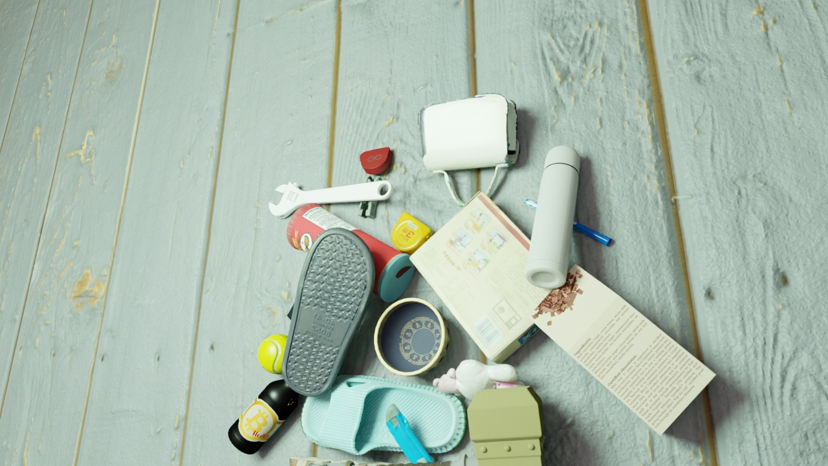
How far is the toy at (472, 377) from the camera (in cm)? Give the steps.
Edge pixels: (437, 390), (512, 366)
Actual size parallel to the image plane ~ 10.9 cm
Size in pixels = sqrt((512 - 437)**2 + (390 - 366)**2) = 79 px
Focal length ~ 590 px
Distance = focal length * actual size / size in pixels = 590 * 10.9 / 79 = 81.4 cm
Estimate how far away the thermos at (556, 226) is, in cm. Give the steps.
Edge pixels: (567, 145), (543, 288)
Actual size parallel to the image plane ~ 20.2 cm
Size in pixels = sqrt((567 - 543)**2 + (288 - 145)**2) = 145 px
Distance = focal length * actual size / size in pixels = 590 * 20.2 / 145 = 82.2 cm
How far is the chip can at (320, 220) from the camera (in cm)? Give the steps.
Edge pixels: (290, 216), (408, 285)
Actual size parallel to the image plane ~ 22.4 cm
Size in pixels = sqrt((408 - 290)**2 + (285 - 216)**2) = 137 px
Distance = focal length * actual size / size in pixels = 590 * 22.4 / 137 = 96.5 cm
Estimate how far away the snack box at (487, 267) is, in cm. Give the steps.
Edge pixels: (448, 221), (535, 333)
Actual size parallel to the image plane ~ 20.7 cm
Size in pixels = sqrt((535 - 448)**2 + (333 - 221)**2) = 142 px
Distance = focal length * actual size / size in pixels = 590 * 20.7 / 142 = 86.0 cm
